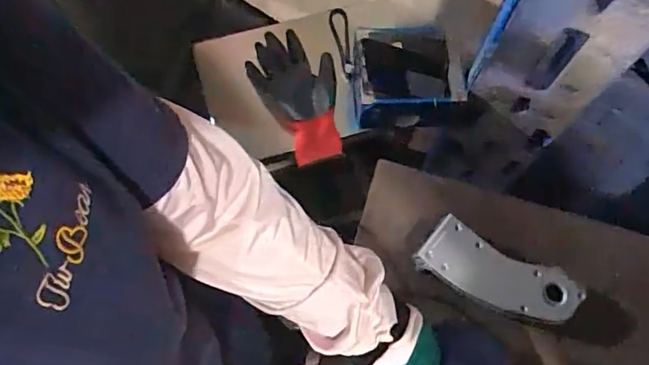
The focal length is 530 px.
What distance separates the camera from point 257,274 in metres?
0.379

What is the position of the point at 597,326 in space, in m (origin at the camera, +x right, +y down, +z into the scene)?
(0.319, 0.168, 0.619)

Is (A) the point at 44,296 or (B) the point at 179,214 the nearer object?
(A) the point at 44,296

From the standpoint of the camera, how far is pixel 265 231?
366 mm

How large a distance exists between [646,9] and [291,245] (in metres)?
0.433

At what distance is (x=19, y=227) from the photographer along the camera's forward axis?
0.198 metres

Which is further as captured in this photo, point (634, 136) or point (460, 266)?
point (634, 136)

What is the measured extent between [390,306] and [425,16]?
61.6 centimetres

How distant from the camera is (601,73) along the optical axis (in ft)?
2.034

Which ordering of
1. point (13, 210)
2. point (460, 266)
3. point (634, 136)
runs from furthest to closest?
point (634, 136) > point (460, 266) > point (13, 210)

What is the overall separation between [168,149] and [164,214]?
0.131 feet

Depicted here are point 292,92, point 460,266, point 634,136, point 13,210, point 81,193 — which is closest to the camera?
point 13,210

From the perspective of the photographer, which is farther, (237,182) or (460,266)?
(460,266)

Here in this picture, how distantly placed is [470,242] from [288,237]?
0.295 m

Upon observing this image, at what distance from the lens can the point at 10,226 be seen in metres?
0.196

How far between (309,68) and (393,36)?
0.138m

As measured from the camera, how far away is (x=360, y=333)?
0.403 m

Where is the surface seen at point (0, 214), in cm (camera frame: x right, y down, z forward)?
(-11.8, 1.2, 19.3)

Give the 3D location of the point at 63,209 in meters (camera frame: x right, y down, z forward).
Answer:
(-0.105, 0.011, 0.213)

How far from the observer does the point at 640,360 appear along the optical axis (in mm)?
609

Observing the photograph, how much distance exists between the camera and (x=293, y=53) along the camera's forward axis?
0.827 metres

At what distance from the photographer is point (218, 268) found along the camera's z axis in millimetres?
378

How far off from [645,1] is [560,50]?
0.360 ft
